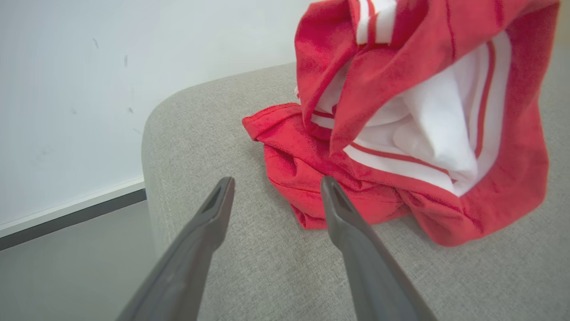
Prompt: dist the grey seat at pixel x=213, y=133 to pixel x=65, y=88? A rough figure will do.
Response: Looks like 14 in.

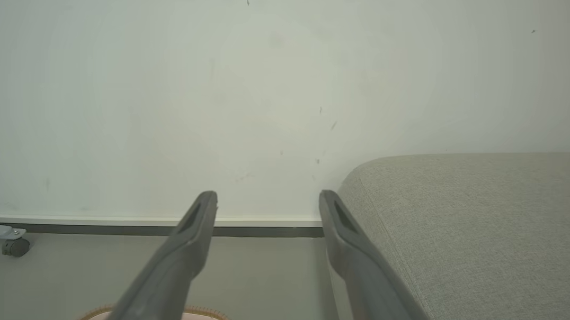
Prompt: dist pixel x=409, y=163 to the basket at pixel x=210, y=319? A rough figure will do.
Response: Looks like 17 in.

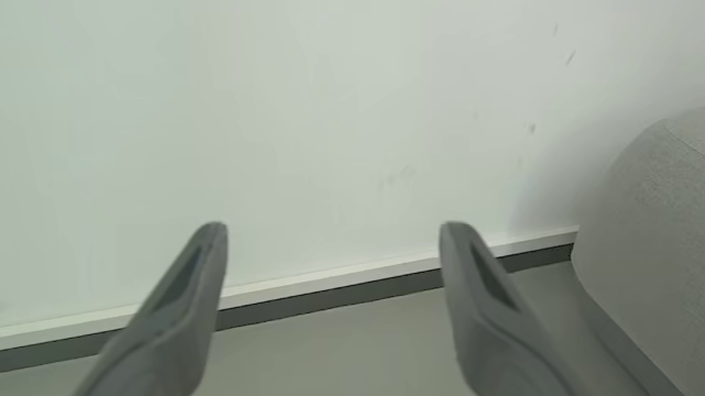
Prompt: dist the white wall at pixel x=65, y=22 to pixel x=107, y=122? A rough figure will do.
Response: Looks like 4 in.

